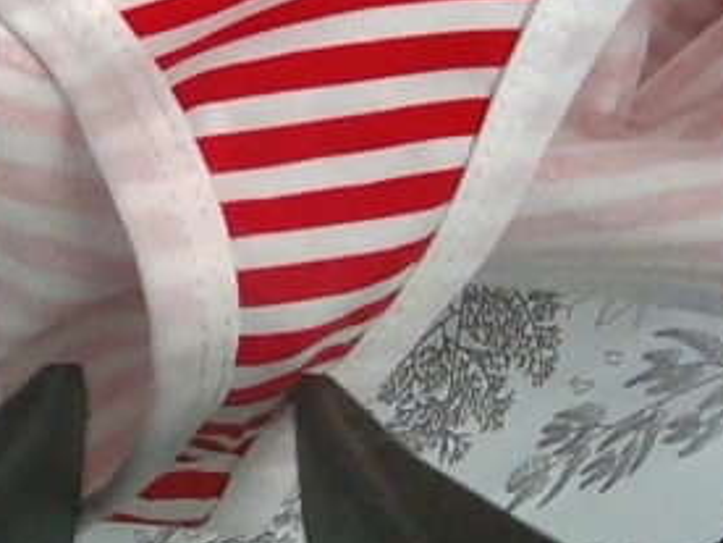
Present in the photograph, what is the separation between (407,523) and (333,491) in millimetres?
19

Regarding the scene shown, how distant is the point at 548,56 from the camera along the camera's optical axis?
140 millimetres

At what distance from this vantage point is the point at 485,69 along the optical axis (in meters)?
0.138

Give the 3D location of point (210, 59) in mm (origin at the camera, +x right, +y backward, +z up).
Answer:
(-20, -132, 27)

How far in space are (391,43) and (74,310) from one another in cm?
6.0

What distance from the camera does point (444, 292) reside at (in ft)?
0.480

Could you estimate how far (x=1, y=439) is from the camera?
4.28 inches

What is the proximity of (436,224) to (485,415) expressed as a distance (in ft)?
0.318

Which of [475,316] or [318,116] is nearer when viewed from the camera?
[318,116]

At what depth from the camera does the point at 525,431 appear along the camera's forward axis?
0.771 ft

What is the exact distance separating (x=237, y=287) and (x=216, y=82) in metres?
0.026

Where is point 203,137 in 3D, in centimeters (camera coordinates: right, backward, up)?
(-2.0, -13.0, 1.7)

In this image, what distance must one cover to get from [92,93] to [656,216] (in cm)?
8.1

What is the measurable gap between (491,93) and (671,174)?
3.3cm

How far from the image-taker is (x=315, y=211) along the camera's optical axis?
0.437 feet

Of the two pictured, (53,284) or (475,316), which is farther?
(475,316)

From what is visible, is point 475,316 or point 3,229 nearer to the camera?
point 3,229

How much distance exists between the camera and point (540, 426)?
0.238 metres

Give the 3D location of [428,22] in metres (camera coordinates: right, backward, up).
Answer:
(0.008, -0.135, 0.032)

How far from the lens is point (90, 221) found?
0.142 meters

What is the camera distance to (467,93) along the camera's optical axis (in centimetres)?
13.8
